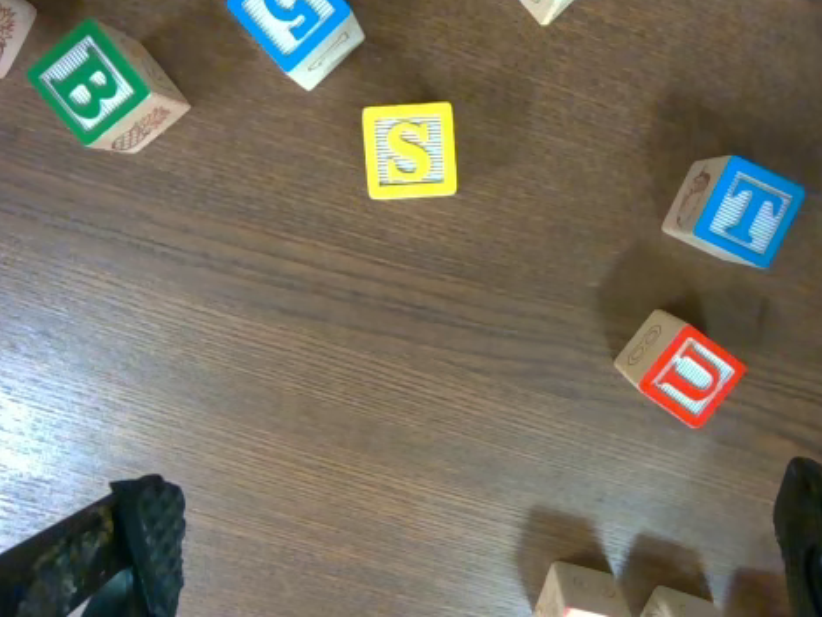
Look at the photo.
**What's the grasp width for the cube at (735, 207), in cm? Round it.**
roughly 4 cm

